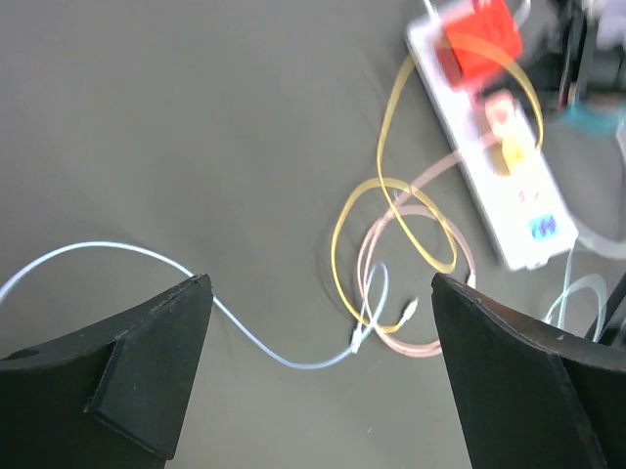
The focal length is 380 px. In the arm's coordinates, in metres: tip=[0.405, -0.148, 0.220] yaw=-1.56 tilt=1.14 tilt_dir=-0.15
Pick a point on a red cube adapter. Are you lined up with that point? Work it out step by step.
Red cube adapter: pixel (490, 23)
Going straight down, the gripper lands at: (246, 308)
Gap right in the image ≈ 0.206 m
Gap up in the image ≈ 0.269 m
Image right, in the arm's axes = (cos(yaw), sin(yaw)) = (cos(-1.56), sin(-1.56)) = (0.011, -1.000)
Image up, in the arm's axes = (-sin(yaw), cos(yaw)) = (1.000, 0.011)
Move = gap right × image right + gap up × image up = 0.206 × (0.011, -1.000) + 0.269 × (1.000, 0.011) = (0.271, -0.203) m
Goal = tip + move = (0.405, -0.148) + (0.271, -0.203) = (0.676, -0.351) m
Distance to move = √(0.271² + (-0.203)²) = 0.339 m
Lined up (within 0.02 m)? 0.339 ≥ 0.02, so no
